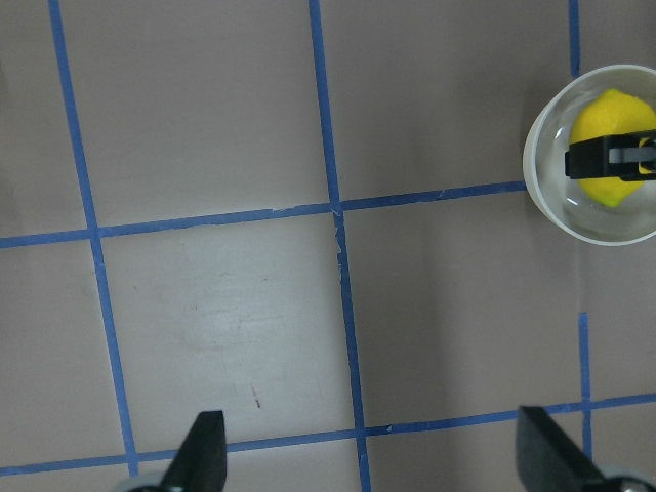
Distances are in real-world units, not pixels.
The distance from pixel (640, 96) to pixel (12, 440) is 71.6 cm.
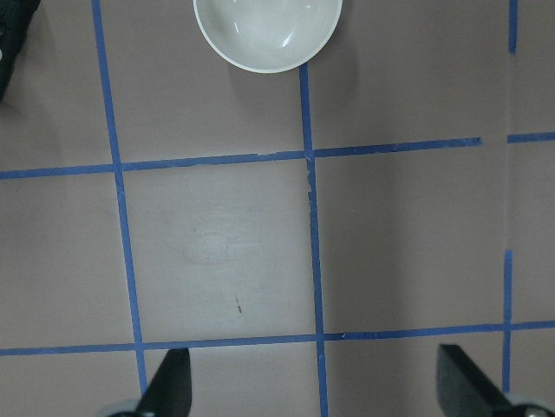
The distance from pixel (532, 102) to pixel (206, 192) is 40.3 cm.
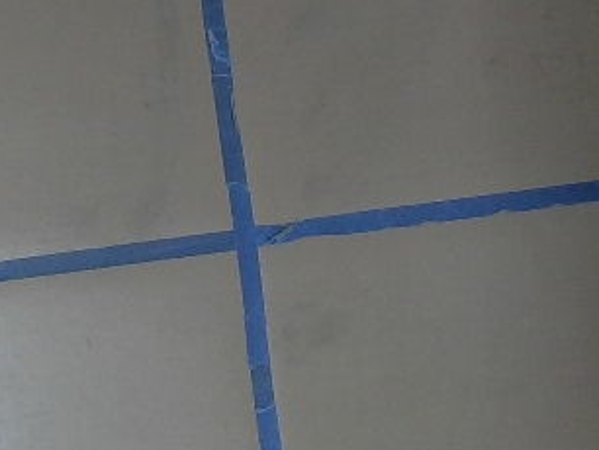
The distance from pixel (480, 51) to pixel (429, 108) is 3.4 cm.
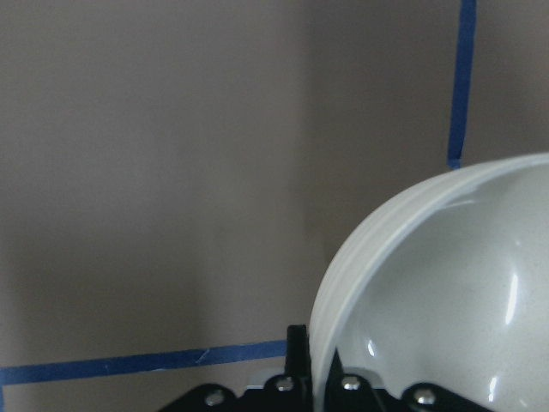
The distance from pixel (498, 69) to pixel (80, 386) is 30.5 cm.
